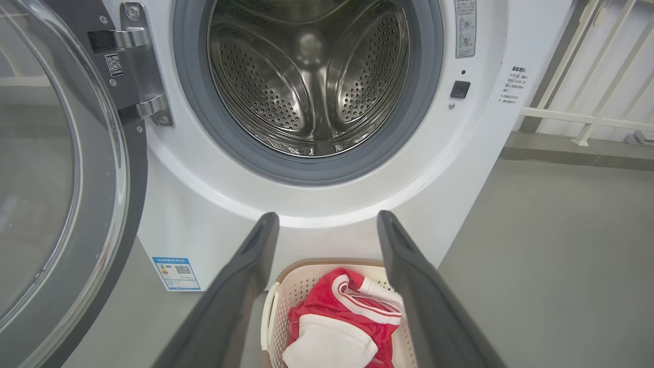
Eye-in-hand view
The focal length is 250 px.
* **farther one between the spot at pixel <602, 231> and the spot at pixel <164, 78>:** The spot at pixel <602, 231>.
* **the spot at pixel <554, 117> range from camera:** 49.0 in.
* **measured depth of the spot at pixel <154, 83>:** 12.0 in.
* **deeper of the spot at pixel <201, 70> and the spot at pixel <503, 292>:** The spot at pixel <503, 292>.
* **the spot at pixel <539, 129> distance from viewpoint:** 51.1 in.
